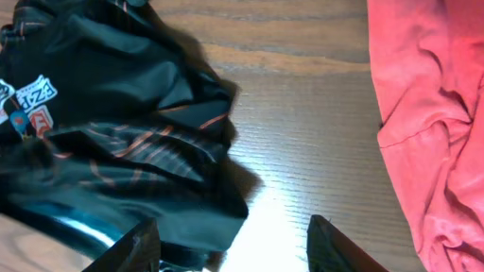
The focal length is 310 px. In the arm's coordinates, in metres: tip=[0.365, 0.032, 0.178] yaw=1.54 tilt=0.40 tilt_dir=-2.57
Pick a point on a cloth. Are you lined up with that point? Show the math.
Cloth: pixel (95, 116)
Spot straight below the gripper: (281, 146)
Offset right in the image ≈ -0.155 m
Offset up in the image ≈ 0.027 m
Image right, in the arm's axes = (cos(yaw), sin(yaw)) = (cos(1.54), sin(1.54)) = (0.031, 1.000)
Image up, in the arm's axes = (-sin(yaw), cos(yaw)) = (-1.000, 0.031)
Move = offset right × image right + offset up × image up = -0.155 × (0.031, 1.000) + 0.027 × (-1.000, 0.031) = (-0.032, -0.154) m
Goal = tip + move = (0.365, 0.032) + (-0.032, -0.154) = (0.333, -0.122) m
Distance to move = √((-0.032)² + (-0.154)²) = 0.157 m
Lined up (within 0.02 m)? 0.157 ≥ 0.02, so no
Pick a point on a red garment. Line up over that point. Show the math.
Red garment: pixel (454, 8)
Spot straight below the gripper: (281, 146)
Offset right in the image ≈ 0.124 m
Offset up in the image ≈ 0.109 m
Image right, in the arm's axes = (cos(yaw), sin(yaw)) = (cos(1.54), sin(1.54)) = (0.031, 1.000)
Image up, in the arm's axes = (-sin(yaw), cos(yaw)) = (-1.000, 0.031)
Move = offset right × image right + offset up × image up = 0.124 × (0.031, 1.000) + 0.109 × (-1.000, 0.031) = (-0.105, 0.127) m
Goal = tip + move = (0.365, 0.032) + (-0.105, 0.127) = (0.260, 0.159) m
Distance to move = √((-0.105)² + 0.127²) = 0.165 m
Lined up before moving (within 0.02 m)? 0.165 ≥ 0.02, so no
